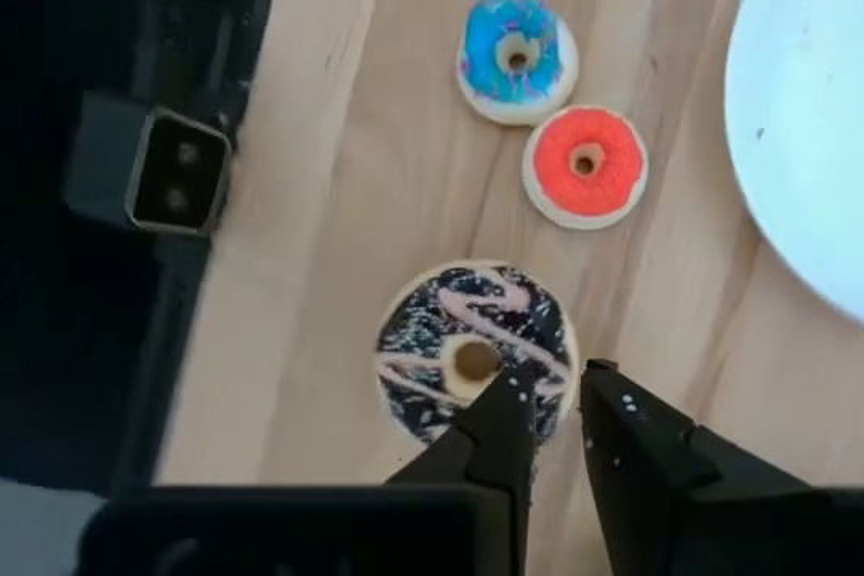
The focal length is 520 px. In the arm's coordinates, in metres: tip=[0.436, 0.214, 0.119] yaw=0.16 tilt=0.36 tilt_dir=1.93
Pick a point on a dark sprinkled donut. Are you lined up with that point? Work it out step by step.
Dark sprinkled donut: pixel (476, 354)
Going straight down, the gripper lands at: (552, 339)
Error right in the image ~ -0.028 m
Error up in the image ~ -0.006 m
Image right, in the arm's axes = (cos(yaw), sin(yaw)) = (cos(0.16), sin(0.16)) = (0.987, 0.159)
Image up, in the arm's axes = (-sin(yaw), cos(yaw)) = (-0.159, 0.987)
Move = error right * image right + error up * image up = -0.028 * (0.987, 0.159) + (-0.006) * (-0.159, 0.987) = (-0.027, -0.010) m
Goal = tip + move = (0.436, 0.214) + (-0.027, -0.010) = (0.409, 0.204) m
Distance to move = sqrt((-0.027)**2 + (-0.010)**2) = 0.029 m
Lined up (within 0.02 m)? 0.029 >= 0.02, so no
